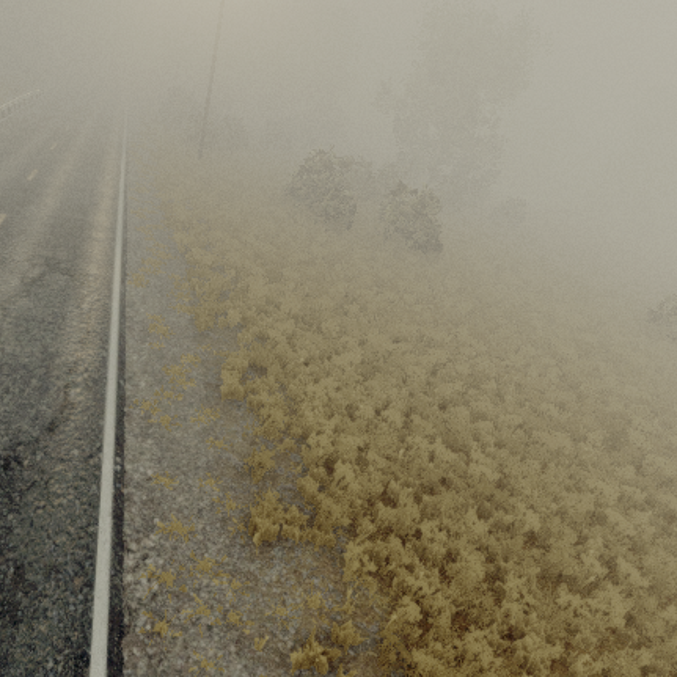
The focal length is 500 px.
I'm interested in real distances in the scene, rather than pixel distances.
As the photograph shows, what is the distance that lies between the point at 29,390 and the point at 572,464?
470 inches

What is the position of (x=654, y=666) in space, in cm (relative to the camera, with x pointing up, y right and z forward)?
(-487, 465, 741)

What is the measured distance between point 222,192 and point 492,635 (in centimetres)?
2472

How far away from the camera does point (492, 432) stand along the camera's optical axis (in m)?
12.3

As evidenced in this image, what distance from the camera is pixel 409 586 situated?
297 inches

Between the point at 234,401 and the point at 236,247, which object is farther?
the point at 236,247

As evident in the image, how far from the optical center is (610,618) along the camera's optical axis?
775cm

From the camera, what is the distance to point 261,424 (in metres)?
10.2

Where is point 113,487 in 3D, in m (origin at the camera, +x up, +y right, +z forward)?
(-2.35, -3.52, 7.45)

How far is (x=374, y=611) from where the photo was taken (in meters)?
6.99

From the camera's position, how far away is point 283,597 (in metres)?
6.70

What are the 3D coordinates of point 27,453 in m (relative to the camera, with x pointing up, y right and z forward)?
(-1.82, -4.93, 7.48)

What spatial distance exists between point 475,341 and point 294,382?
24.0 ft

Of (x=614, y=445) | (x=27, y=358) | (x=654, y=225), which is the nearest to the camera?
(x=27, y=358)

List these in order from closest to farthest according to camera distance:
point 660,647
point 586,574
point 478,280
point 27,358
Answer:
1. point 660,647
2. point 586,574
3. point 27,358
4. point 478,280

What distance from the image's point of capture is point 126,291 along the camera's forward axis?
46.3ft

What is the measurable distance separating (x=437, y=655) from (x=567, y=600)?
8.68 ft

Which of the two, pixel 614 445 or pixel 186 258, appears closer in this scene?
pixel 614 445

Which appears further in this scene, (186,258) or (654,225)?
(654,225)

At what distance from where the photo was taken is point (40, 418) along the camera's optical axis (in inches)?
325

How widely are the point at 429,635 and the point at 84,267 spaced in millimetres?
13130
